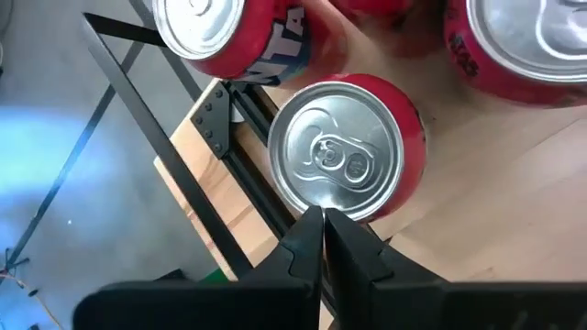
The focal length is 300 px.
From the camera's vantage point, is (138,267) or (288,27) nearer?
(288,27)

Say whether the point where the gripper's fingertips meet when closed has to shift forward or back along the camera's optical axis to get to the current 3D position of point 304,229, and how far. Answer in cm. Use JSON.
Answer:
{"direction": "back", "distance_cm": 2.6}

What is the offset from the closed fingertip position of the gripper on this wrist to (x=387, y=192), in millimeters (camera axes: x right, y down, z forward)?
(30, -8, 22)

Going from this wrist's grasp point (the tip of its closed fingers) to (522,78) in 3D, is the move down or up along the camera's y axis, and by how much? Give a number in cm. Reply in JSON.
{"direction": "up", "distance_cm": 4.4}

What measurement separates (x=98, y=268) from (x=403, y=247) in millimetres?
2521

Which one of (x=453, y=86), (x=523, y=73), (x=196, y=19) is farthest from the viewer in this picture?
(x=453, y=86)

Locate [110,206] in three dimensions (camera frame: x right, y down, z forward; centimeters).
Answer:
(-122.4, 25.7, 194.5)

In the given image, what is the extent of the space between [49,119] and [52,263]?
1231 mm

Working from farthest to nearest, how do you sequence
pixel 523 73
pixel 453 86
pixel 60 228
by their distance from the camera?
pixel 60 228
pixel 453 86
pixel 523 73

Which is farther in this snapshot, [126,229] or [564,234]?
[126,229]

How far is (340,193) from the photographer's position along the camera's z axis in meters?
0.137

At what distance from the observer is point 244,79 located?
0.154 m

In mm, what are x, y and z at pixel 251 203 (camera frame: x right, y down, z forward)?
(-47, 38, 317)

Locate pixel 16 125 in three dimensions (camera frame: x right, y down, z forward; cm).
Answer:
(-223.5, -34.2, 235.6)

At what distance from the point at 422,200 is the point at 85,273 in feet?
9.006

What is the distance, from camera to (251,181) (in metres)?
0.315

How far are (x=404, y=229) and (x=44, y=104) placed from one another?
2.706m

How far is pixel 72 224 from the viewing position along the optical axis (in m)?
2.213

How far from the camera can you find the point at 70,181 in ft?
6.997

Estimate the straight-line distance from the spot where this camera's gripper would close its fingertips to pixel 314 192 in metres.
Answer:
0.033

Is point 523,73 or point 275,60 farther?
point 275,60

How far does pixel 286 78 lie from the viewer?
0.177m

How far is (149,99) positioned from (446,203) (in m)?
1.664

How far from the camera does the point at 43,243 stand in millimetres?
2487

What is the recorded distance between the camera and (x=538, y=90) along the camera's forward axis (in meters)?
0.085

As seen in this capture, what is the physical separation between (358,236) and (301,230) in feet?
0.051

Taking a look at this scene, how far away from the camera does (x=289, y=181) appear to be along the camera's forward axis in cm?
14.7
